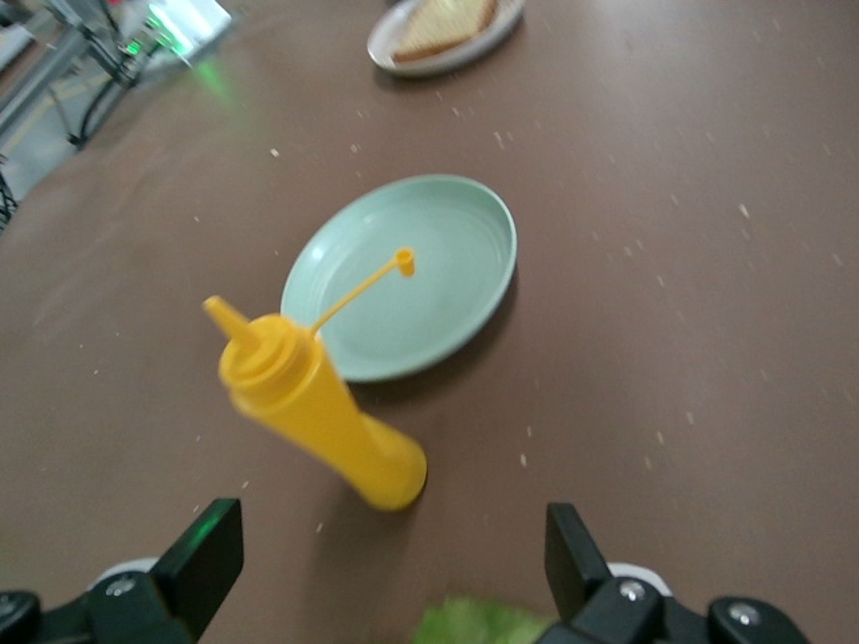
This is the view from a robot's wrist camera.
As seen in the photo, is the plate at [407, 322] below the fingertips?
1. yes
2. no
2. no

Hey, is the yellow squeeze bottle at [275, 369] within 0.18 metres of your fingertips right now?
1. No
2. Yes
2. Yes

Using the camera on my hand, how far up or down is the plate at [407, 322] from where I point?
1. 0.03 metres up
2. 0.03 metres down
1. 0.03 metres up

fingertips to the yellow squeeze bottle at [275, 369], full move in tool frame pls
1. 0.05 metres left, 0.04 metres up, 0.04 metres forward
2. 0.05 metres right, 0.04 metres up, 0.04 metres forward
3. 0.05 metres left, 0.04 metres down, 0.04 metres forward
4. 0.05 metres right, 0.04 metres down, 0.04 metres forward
1. 0.05 metres left, 0.04 metres up, 0.04 metres forward

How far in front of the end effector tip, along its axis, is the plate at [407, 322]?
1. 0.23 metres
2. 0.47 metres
1. 0.23 metres

